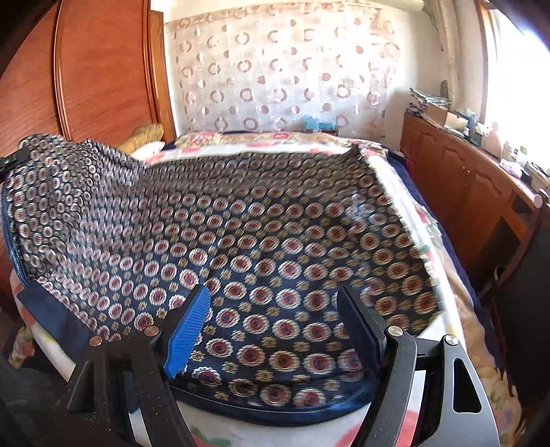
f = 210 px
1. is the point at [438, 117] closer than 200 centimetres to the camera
Yes
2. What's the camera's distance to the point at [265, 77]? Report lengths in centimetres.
That's 159.3 centimetres.
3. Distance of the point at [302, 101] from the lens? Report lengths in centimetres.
About 171.4 centimetres from the camera.
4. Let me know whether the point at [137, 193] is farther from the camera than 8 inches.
Yes
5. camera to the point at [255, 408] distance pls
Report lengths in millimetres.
Its depth is about 92 millimetres.
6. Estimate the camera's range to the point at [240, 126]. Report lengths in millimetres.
It's 1955 millimetres away.
